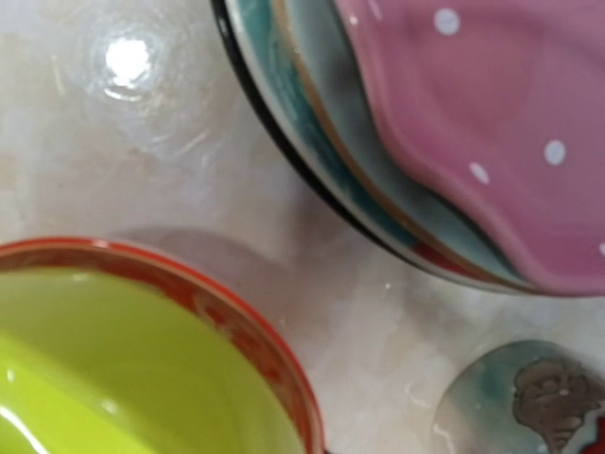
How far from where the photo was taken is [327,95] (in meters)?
0.11

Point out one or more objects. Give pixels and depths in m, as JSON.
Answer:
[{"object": "pink polka-dot plate", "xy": [492, 123], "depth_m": 0.113}]

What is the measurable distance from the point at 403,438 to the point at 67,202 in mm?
156

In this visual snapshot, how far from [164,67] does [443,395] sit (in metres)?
0.16

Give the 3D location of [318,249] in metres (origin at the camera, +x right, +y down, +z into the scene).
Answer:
(0.007, 0.007, 0.164)

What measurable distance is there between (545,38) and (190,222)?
118 mm

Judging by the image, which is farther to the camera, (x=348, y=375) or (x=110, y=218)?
(x=348, y=375)

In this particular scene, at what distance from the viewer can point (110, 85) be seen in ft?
0.47

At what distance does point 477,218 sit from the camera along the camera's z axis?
0.345 feet

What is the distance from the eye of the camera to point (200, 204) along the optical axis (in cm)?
15.6

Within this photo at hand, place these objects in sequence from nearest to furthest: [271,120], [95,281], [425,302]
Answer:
[95,281], [271,120], [425,302]

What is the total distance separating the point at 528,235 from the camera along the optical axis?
0.363 feet

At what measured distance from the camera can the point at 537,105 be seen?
0.371ft

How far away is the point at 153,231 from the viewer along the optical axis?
0.15 metres

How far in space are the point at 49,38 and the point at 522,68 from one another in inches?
5.50

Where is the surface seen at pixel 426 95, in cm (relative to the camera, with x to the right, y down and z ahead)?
(3.0, -3.1, 10.8)

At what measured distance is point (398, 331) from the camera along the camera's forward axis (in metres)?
0.17

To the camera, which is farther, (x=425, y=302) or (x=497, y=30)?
(x=425, y=302)
